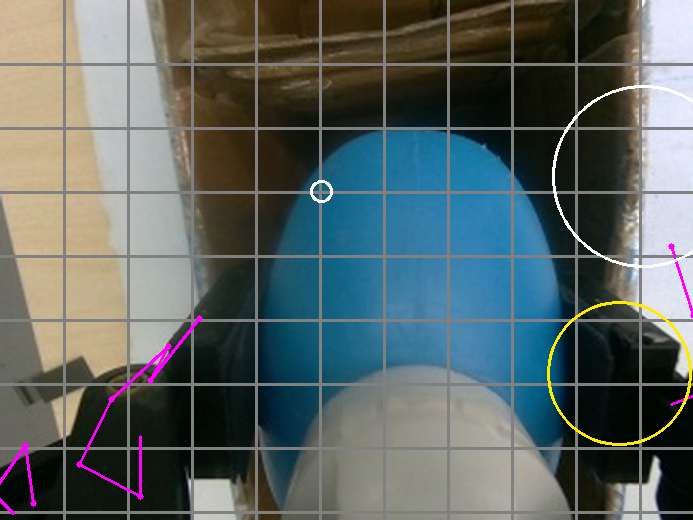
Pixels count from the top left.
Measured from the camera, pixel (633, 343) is 7.0 cm away.
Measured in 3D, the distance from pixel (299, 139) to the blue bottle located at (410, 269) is 14.6 cm.
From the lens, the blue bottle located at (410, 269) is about 7.5 cm away.
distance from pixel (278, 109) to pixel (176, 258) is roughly 15.6 cm
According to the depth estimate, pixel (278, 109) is 17.9 cm from the camera.
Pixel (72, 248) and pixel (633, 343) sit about 33.7 cm from each other.
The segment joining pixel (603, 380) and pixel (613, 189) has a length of 5.0 cm.
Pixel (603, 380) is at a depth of 7.4 cm.
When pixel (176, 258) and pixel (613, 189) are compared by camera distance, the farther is pixel (176, 258).
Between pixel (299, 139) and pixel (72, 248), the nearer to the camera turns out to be pixel (299, 139).
